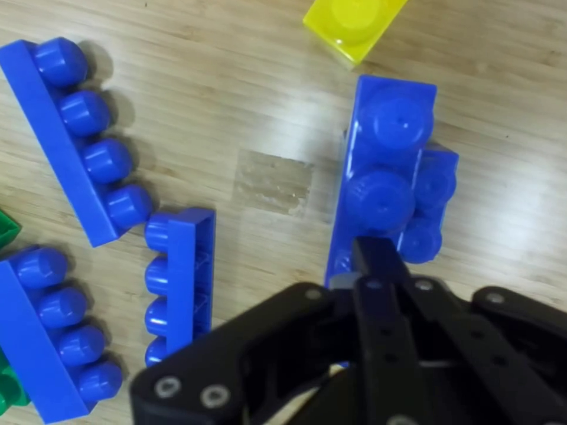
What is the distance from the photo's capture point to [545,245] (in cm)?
27.7

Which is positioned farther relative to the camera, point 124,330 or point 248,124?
point 124,330

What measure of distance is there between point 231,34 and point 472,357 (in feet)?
0.781

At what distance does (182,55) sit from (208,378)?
234 mm

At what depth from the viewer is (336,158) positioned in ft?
0.920

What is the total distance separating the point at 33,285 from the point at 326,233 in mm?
203

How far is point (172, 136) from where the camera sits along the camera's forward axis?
0.290 m

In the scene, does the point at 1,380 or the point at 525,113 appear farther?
the point at 1,380

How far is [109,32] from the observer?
277 mm

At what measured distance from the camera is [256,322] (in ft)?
0.348

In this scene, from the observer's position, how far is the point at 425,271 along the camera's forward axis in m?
0.293

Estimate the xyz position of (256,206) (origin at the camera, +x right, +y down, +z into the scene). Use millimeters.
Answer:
(-19, -4, 297)

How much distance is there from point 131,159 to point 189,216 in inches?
2.19

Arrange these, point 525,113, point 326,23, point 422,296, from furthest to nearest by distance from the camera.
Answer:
1. point 525,113
2. point 326,23
3. point 422,296

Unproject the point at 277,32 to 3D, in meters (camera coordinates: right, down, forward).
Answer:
(-0.003, -0.109, 0.263)

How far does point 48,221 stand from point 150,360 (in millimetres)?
124

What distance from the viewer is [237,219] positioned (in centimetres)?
30.1

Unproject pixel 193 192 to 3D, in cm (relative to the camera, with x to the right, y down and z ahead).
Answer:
(-6.1, -1.4, 30.0)

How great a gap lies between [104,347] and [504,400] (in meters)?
0.314

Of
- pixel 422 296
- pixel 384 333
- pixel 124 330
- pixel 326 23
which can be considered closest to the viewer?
pixel 384 333

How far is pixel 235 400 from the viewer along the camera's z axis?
86mm

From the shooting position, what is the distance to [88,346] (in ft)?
1.030

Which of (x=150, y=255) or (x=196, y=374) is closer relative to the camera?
(x=196, y=374)
